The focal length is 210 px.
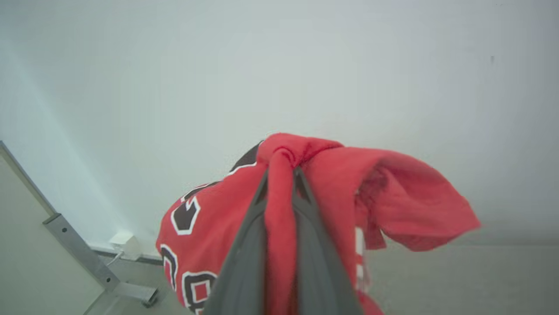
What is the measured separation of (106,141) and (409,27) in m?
0.725

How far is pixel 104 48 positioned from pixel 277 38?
0.384m

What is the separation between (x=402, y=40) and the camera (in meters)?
0.300

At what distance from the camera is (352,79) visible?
0.342 metres

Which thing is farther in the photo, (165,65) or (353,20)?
(165,65)

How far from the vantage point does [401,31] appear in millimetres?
296

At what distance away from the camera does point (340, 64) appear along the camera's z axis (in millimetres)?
336

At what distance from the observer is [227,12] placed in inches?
13.36

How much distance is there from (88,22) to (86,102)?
0.641 ft

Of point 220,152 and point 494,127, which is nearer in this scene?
point 494,127

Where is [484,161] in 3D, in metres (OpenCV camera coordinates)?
(0.352, -0.009, 0.346)

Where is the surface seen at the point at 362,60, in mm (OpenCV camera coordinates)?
(129, -168, 325)

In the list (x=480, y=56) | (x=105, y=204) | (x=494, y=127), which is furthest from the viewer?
(x=105, y=204)

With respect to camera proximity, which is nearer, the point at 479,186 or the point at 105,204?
the point at 479,186

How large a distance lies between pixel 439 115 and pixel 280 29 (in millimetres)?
295

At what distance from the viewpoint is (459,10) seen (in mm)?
268

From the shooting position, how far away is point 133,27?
389 mm

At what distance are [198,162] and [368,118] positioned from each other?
1.274 ft

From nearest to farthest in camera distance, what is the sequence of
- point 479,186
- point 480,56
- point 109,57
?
point 480,56 → point 479,186 → point 109,57

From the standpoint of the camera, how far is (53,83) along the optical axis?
51.0 centimetres

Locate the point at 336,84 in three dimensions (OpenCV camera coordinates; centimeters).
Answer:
(9.4, -13.9, 35.1)

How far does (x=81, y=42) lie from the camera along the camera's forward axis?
0.432m

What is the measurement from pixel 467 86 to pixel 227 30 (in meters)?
0.395
